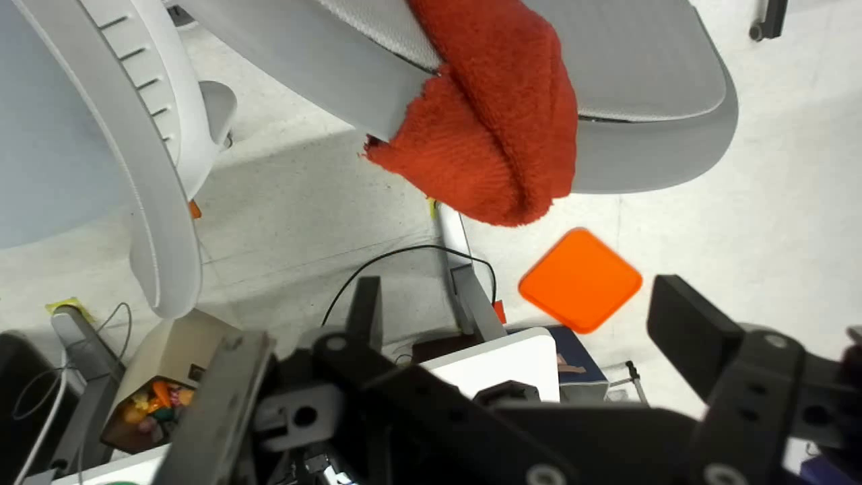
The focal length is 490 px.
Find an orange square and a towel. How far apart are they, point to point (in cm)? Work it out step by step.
Orange square: pixel (580, 279), depth ≈ 163.4 cm
Towel: pixel (498, 107), depth ≈ 26.0 cm
Offset in the image plane ≈ 50.3 cm
Depth offset = 163.4 - 26.0 = 137.4 cm
Total distance = sqrt(offset in the image plane^2 + depth offset^2) = sqrt(50.3^2 + 137.4^2) = 146.3 cm
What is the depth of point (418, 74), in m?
0.272
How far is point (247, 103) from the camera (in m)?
1.132
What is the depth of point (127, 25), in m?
0.580
